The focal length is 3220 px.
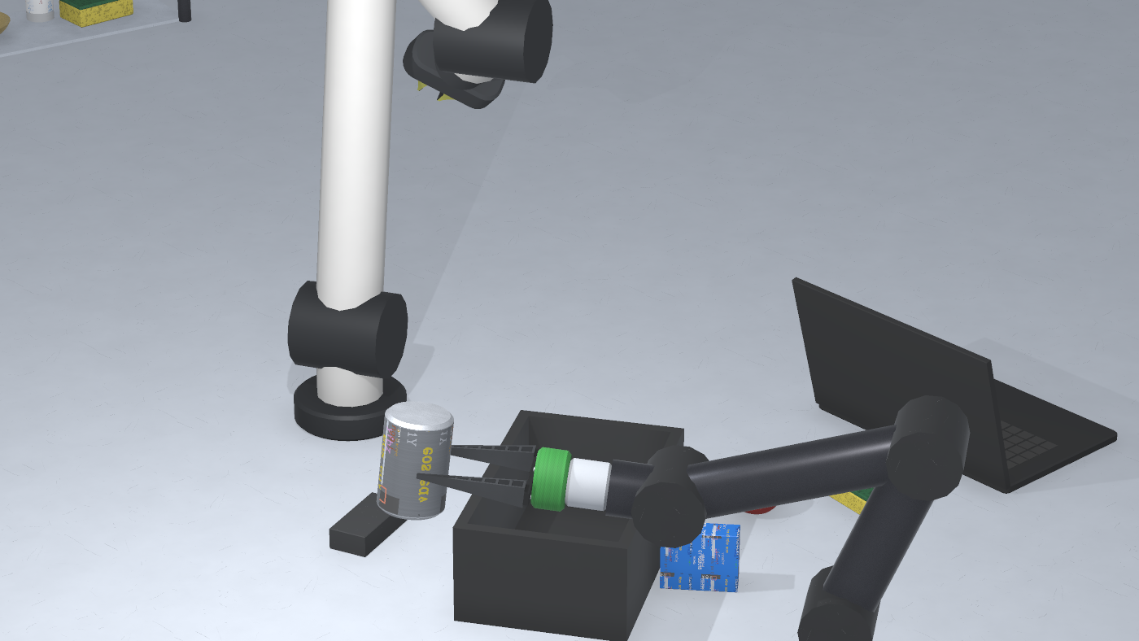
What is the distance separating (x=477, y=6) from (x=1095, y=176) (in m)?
1.276

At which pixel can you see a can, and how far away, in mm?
(411,455), 3400 mm

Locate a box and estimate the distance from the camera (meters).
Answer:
(704, 561), 3.680 meters

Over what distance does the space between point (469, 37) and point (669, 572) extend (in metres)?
0.724

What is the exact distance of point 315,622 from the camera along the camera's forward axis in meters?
3.631

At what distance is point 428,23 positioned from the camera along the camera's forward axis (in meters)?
5.418

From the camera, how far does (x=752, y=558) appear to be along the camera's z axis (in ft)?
12.354

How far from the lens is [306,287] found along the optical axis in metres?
4.029

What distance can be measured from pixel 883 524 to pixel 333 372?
93.9 cm

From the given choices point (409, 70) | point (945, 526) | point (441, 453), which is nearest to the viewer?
point (441, 453)

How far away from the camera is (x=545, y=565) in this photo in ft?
11.730

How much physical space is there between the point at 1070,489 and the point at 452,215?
1.144 m

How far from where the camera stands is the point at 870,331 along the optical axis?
12.910 feet

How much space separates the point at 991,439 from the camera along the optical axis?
152.27 inches

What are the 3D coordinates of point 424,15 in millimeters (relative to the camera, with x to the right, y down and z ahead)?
(-246, -516, 5451)

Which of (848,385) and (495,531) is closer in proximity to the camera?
(495,531)

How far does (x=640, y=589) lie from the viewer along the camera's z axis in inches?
143.36

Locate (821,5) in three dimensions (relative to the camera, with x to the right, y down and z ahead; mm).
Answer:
(431, -539, 5502)

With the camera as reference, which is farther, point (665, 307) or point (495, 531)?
point (665, 307)
